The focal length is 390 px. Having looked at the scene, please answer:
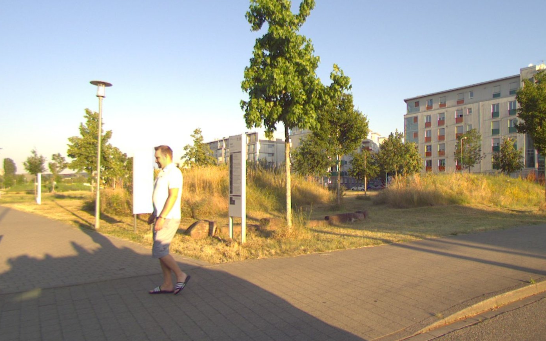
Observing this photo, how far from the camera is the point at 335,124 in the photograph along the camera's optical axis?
64.9 ft

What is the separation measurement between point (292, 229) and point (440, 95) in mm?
73649

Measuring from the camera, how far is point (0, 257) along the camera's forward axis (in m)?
6.77

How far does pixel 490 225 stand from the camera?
10.3m

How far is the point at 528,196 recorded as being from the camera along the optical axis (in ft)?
68.0

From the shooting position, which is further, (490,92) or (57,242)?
(490,92)

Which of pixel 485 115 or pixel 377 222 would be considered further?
pixel 485 115

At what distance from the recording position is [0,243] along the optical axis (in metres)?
8.41

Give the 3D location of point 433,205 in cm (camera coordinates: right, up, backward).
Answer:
(683, -141, -1600)

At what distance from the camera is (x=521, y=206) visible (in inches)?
698

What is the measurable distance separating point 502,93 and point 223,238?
2694 inches

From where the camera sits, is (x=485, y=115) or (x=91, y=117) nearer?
(x=91, y=117)

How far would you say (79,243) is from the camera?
27.3ft

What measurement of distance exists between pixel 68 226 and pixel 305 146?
3474cm

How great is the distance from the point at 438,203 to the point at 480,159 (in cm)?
5655

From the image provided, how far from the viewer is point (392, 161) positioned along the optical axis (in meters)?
38.6

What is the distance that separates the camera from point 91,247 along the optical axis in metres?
7.64

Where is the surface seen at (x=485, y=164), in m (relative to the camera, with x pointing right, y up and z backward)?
(36.57, 1.11, -64.09)

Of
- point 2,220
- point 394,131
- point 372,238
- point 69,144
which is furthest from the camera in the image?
point 394,131

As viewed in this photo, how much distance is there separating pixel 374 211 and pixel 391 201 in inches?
125

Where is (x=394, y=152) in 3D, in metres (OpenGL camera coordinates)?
(12.64, 1.80, -39.49)

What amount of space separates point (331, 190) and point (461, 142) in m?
44.0

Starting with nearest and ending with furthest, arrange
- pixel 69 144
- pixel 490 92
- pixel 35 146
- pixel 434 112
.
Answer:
pixel 69 144 → pixel 35 146 → pixel 490 92 → pixel 434 112
